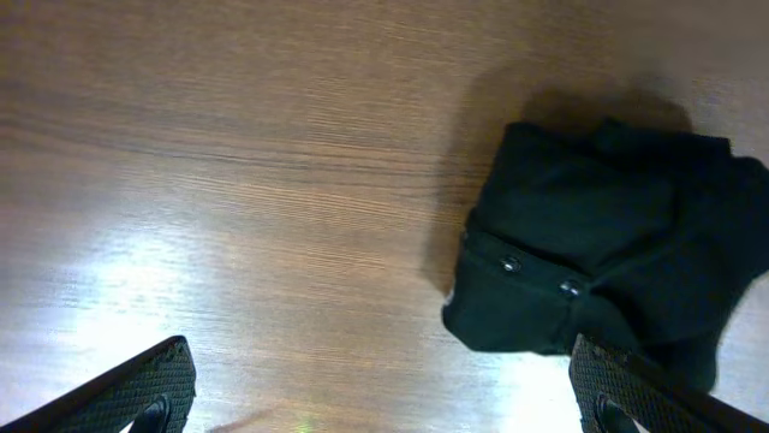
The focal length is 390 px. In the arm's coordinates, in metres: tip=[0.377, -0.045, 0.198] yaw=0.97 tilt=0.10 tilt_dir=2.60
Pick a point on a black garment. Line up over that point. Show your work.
Black garment: at (615, 251)
Going straight down, the gripper lands at: (386, 165)
Offset right in the picture ≈ 0.145 m
Offset up in the picture ≈ -0.039 m
Picture right, in the arm's axes = (cos(yaw), sin(yaw)) = (cos(0.97), sin(0.97)) = (0.565, 0.825)
Picture up, in the arm's axes = (-sin(yaw), cos(yaw)) = (-0.825, 0.565)
Move = offset right × picture right + offset up × picture up = 0.145 × (0.565, 0.825) + (-0.039) × (-0.825, 0.565) = (0.114, 0.098) m
New position = tip + move = (0.377, -0.045) + (0.114, 0.098) = (0.491, 0.053) m
Distance to move = √(0.114² + 0.098²) = 0.150 m
Lined up to begin with (within 0.02 m)? 0.150 ≥ 0.02, so no
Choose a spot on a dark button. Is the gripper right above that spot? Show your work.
Dark button: at (511, 264)
Going straight down, the gripper lands at: (386, 165)
Offset right in the picture ≈ 0.086 m
Offset up in the picture ≈ -0.056 m
Picture right, in the arm's axes = (cos(yaw), sin(yaw)) = (cos(0.97), sin(0.97)) = (0.565, 0.825)
Picture up, in the arm's axes = (-sin(yaw), cos(yaw)) = (-0.825, 0.565)
Move = offset right × picture right + offset up × picture up = 0.086 × (0.565, 0.825) + (-0.056) × (-0.825, 0.565) = (0.095, 0.039) m
New position = tip + move = (0.377, -0.045) + (0.095, 0.039) = (0.472, -0.006) m
Distance to move = √(0.095² + 0.039²) = 0.103 m
Lined up (within 0.02 m)? 0.103 ≥ 0.02, so no
